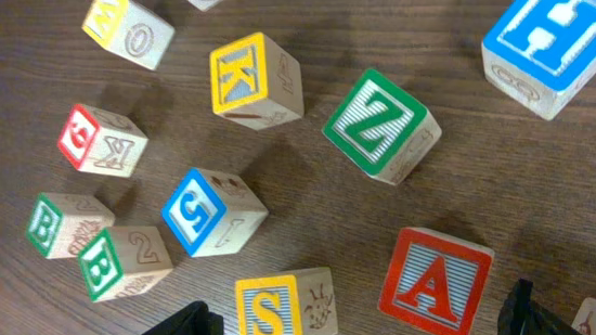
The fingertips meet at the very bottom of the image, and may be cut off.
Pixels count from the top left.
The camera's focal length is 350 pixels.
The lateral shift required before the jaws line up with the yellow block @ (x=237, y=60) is 4.7 cm left.
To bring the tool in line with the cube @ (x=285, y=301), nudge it left.
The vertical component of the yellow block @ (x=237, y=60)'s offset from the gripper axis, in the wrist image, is 6.1 cm up.
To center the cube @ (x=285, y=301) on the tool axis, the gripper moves 2.2 cm left and 2.4 cm down.
